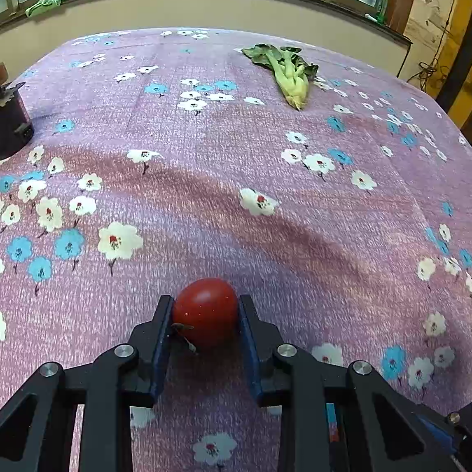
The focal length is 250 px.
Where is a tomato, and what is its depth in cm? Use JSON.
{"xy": [206, 306], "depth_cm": 10.3}
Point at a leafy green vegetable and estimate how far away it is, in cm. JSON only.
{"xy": [293, 73], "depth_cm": 23.7}
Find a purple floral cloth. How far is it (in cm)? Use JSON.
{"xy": [167, 167], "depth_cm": 15.4}
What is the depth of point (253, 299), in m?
0.130
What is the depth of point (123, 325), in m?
0.121
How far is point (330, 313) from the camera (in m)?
0.127
